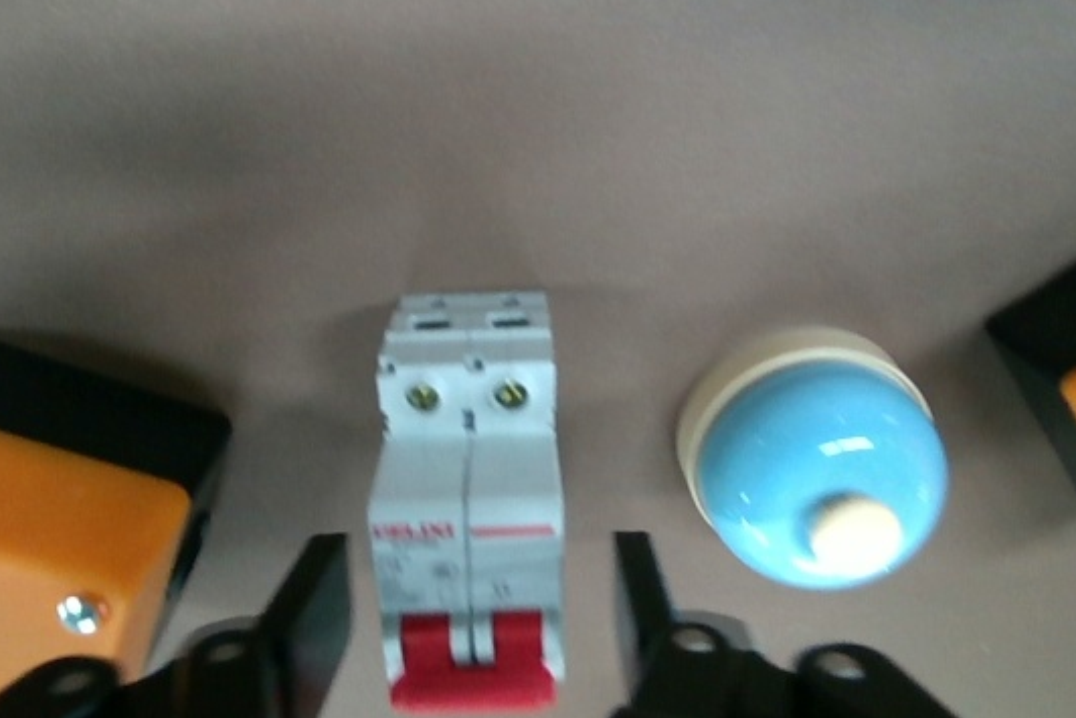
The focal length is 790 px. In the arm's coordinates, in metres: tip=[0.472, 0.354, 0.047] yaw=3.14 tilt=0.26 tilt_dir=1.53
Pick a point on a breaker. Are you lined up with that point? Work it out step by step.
Breaker: pixel (470, 504)
Spot straight below the gripper: (479, 569)
Error right in the picture ≈ 0.000 m
Error up in the picture ≈ 0.023 m
Picture right, in the arm's axes = (cos(yaw), sin(yaw)) = (cos(3.14), sin(3.14)) = (-1.000, 0.002)
Picture up, in the arm's axes = (-sin(yaw), cos(yaw)) = (-0.002, -1.000)
Move = error right · picture right + error up · picture up = 0.000 · (-1.000, 0.002) + 0.023 · (-0.002, -1.000) = (0.000, -0.023) m
Target = tip + move = (0.472, 0.354) + (0.000, -0.023) = (0.472, 0.331) m
Distance to move = √(0.000² + (-0.023)²) = 0.023 m
Lined up (within 0.02 m)? 0.023 ≥ 0.02, so no
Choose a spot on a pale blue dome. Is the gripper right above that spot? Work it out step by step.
Pale blue dome: pixel (814, 454)
Spot straight below the gripper: (479, 569)
Error right in the picture ≈ 0.074 m
Error up in the picture ≈ 0.017 m
Picture right, in the arm's axes = (cos(yaw), sin(yaw)) = (cos(3.14), sin(3.14)) = (-1.000, 0.002)
Picture up, in the arm's axes = (-sin(yaw), cos(yaw)) = (-0.002, -1.000)
Move = error right · picture right + error up · picture up = 0.074 · (-1.000, 0.002) + 0.017 · (-0.002, -1.000) = (-0.074, -0.017) m
Target = tip + move = (0.472, 0.354) + (-0.074, -0.017) = (0.398, 0.337) m
Distance to move = √((-0.074)² + (-0.017)²) = 0.076 m
Lined up (within 0.02 m)? 0.076 ≥ 0.02, so no
